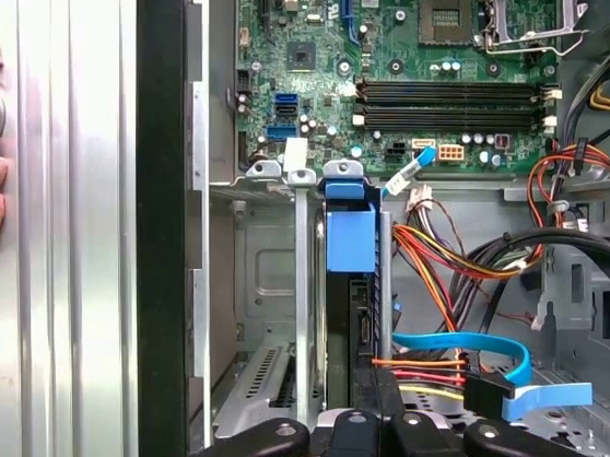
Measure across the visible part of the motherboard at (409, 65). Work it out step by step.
True size ≈ 24.2 cm
Edge pixels: (237, 65), (555, 65)
Apparent size = 555 − 237 = 318 px
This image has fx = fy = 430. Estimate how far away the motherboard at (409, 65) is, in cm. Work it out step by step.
Distance from the camera = focal length × true size / apparent size = 430 × 24.2 / 318 = 32.7 cm
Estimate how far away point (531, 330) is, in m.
0.345
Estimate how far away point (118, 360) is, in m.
0.341
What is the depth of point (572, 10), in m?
0.304
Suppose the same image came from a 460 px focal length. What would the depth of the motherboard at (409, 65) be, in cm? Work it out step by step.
Distance from the camera = focal length × true size / apparent size = 460 × 24.2 / 318 = 35.0 cm
